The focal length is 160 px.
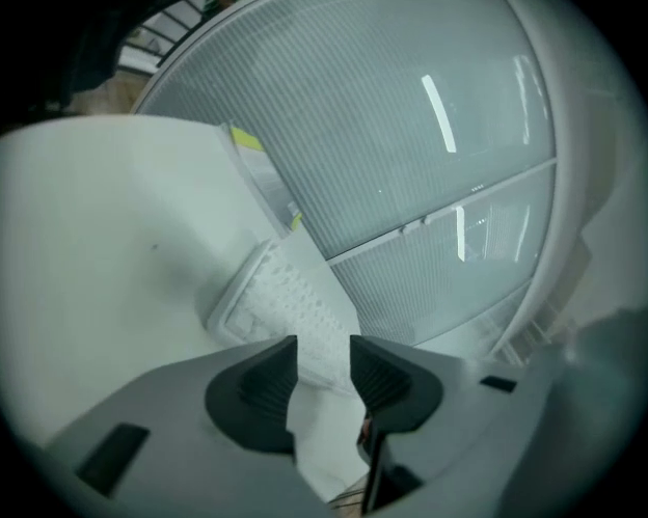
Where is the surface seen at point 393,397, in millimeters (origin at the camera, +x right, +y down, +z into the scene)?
(30, 61, 52)

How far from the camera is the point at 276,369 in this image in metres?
0.071

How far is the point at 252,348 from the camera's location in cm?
7.2

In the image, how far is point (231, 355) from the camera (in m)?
0.059

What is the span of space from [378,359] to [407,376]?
0.065 ft

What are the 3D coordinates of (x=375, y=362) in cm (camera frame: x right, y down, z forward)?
(2.5, 5.1, 6.7)

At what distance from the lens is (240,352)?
64 mm

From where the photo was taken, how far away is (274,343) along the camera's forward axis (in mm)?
82

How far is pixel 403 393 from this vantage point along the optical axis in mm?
46

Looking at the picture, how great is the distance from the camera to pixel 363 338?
8.4 centimetres

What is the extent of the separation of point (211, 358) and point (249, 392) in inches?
0.89

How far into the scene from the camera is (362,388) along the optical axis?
79 mm

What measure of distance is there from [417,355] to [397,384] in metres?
0.016

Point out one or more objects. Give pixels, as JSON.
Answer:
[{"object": "keyboard", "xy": [281, 301]}]
